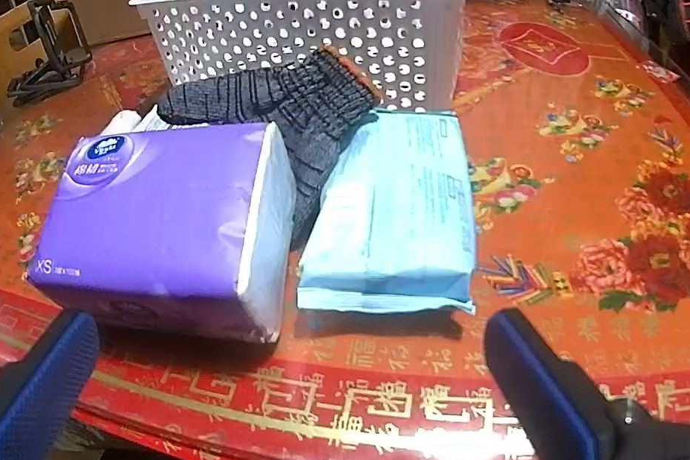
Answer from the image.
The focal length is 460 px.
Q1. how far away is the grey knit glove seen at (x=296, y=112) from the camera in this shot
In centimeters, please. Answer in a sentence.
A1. That's 29.0 centimeters.

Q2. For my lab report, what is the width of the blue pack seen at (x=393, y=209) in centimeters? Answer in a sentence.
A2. I'd estimate 8.5 centimeters.

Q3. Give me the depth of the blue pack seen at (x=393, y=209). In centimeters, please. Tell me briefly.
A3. Looks like 23.2 centimeters.

